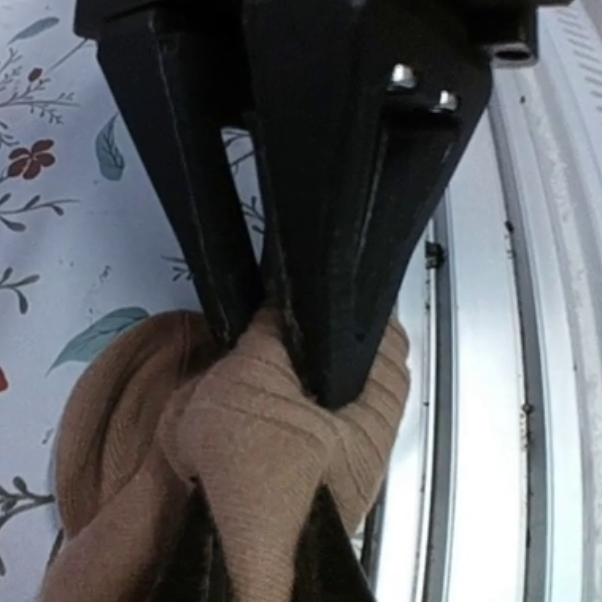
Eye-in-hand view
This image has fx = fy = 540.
[INFO] side shift to align with the tan-brown ribbed knit socks at (x=234, y=448): left 0.4 centimeters
[INFO] wrist cam up-down from the gripper axis to the tan-brown ribbed knit socks at (x=234, y=448): up 2.2 centimeters
